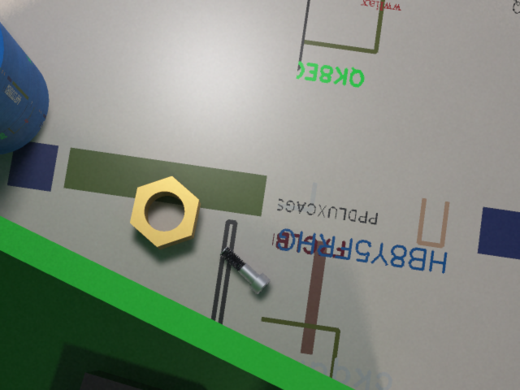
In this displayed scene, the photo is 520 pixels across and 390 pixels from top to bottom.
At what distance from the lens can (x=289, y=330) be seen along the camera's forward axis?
2.223 ft

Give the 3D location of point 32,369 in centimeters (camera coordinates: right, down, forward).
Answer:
(-14.0, 10.7, 67.2)

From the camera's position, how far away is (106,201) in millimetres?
689

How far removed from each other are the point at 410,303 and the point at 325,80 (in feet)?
0.495

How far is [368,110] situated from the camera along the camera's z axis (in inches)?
27.42

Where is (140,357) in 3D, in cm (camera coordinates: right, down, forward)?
(-7.3, 10.0, 67.3)

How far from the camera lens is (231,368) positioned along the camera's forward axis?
0.672m

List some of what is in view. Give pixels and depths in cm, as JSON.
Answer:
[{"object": "bolt", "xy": [246, 270], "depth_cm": 67.3}]

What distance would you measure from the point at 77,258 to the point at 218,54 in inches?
10.65

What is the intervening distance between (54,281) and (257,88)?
0.577ft

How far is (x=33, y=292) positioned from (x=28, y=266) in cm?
1.7

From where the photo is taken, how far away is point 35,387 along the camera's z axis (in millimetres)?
670

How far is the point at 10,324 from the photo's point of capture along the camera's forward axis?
0.676 metres

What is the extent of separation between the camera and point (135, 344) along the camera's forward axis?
2.210 ft

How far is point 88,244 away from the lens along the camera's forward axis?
68.5 cm
